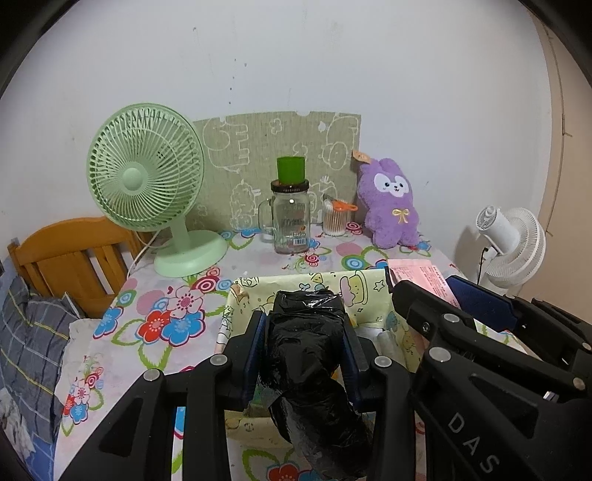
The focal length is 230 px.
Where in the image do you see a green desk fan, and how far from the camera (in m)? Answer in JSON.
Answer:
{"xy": [148, 178], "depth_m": 0.257}

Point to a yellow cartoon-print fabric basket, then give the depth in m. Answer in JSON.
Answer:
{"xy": [255, 287], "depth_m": 0.232}

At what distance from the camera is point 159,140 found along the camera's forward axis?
23.7 cm

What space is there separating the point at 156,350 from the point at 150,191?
0.744ft

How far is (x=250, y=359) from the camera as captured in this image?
0.247 ft

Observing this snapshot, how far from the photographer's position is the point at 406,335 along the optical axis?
21.7 cm

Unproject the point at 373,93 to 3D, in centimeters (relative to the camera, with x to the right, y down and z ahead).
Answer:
(18.0, -39.4, 41.6)

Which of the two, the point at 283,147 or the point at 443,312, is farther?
the point at 283,147

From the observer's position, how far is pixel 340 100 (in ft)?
1.390

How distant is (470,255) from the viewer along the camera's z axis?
2.424ft

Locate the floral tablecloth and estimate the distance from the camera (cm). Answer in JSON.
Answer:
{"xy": [155, 296], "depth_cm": 34.8}

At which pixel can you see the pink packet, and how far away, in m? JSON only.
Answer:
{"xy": [418, 276], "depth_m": 0.126}

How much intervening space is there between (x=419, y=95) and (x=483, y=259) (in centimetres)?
52.3

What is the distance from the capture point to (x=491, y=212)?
0.489 metres

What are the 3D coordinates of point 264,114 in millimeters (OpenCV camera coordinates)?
(-74, -317, 427)

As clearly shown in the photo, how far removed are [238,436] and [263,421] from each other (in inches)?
0.74

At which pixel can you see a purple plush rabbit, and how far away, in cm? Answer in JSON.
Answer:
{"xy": [392, 204], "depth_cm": 44.6}

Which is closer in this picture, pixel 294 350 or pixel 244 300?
pixel 294 350

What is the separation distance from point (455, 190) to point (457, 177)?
45 mm

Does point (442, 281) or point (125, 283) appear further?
point (125, 283)

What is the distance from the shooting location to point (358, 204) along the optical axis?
55.0 cm

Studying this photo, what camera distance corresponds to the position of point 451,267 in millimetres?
398
